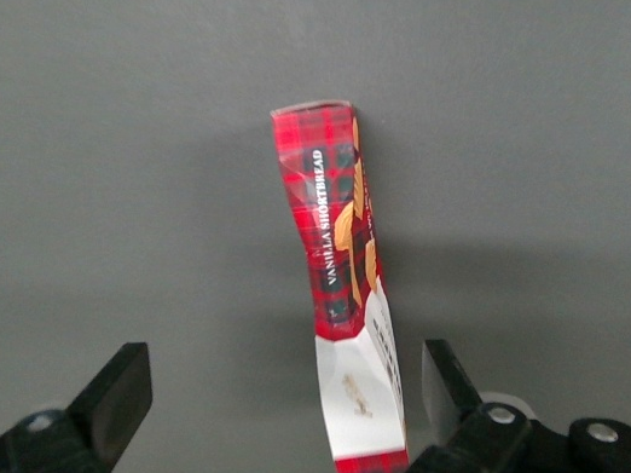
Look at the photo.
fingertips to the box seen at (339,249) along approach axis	4 inches
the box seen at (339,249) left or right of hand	right
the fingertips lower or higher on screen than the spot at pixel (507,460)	higher
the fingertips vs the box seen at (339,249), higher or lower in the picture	lower
